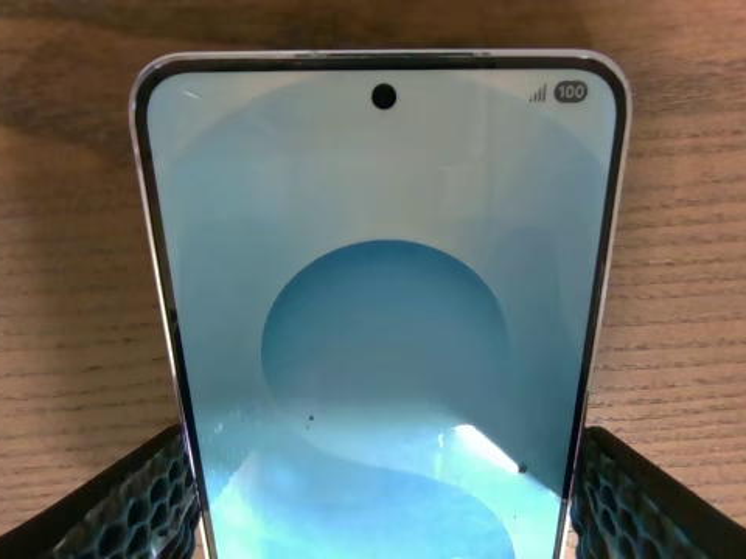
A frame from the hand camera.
As viewed from the wrist camera, by how much is the phone at pixel x=381, y=185 above or below the gripper's line? (in centimeters) Leave out the unit. Count up as positive. +5.3
How far is the phone at pixel x=381, y=185 from me, looking through this camera? (in centimeters) Leave out the unit. 7.2
